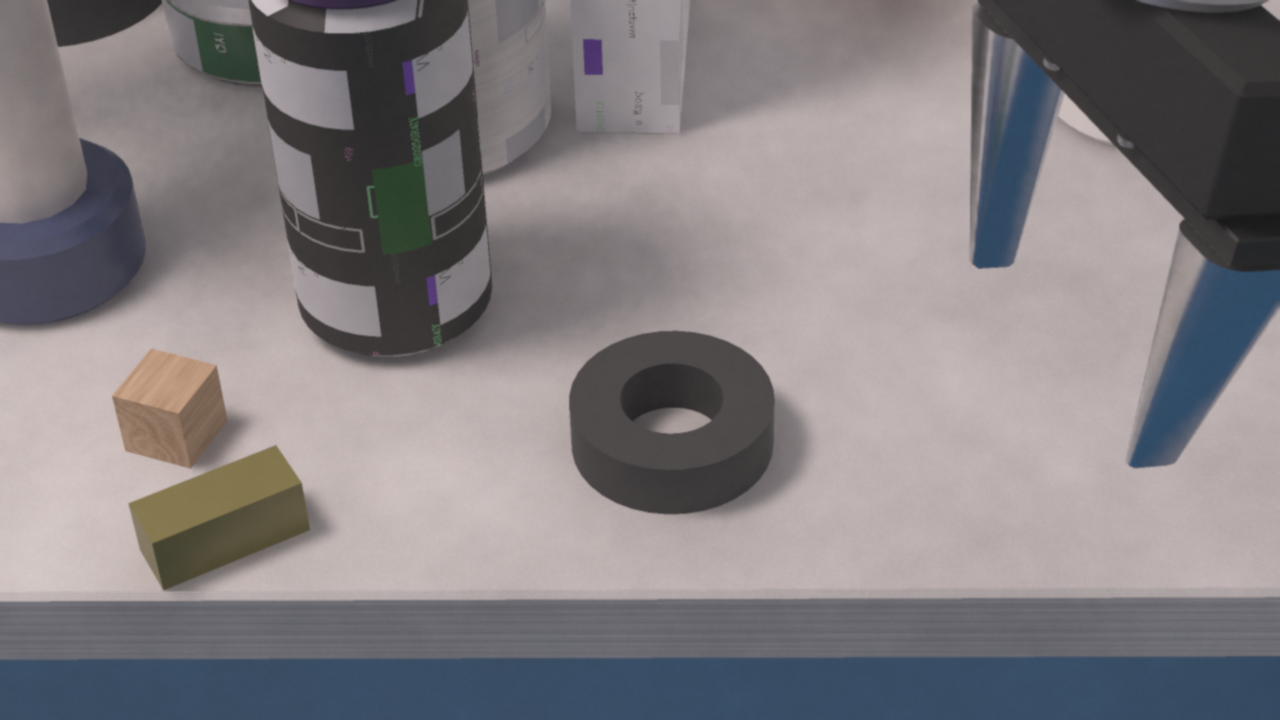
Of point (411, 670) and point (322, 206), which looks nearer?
point (322, 206)

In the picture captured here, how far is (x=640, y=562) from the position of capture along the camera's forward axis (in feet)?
2.135

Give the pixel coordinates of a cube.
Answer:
(170, 408)

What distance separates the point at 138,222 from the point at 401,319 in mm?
111

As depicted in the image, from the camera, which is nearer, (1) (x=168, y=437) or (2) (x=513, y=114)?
(1) (x=168, y=437)

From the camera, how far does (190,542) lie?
641mm

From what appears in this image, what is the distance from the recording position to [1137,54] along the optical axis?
1.380 ft

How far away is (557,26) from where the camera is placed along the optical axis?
2.852ft

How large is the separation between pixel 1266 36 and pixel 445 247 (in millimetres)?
338

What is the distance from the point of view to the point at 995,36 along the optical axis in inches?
18.93

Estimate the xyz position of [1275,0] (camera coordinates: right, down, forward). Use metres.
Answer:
(0.253, -0.143, 0.872)

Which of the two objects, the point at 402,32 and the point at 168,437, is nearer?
the point at 402,32

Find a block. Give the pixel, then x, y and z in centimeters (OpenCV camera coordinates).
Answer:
(219, 517), at (-12.3, 4.6, 64.1)

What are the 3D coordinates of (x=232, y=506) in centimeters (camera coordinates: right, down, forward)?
(-12.0, 4.3, 64.3)

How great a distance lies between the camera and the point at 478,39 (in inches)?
29.58

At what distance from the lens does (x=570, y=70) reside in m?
0.846

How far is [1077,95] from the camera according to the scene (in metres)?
0.452

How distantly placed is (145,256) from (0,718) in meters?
1.005

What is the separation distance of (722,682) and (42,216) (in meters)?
1.033
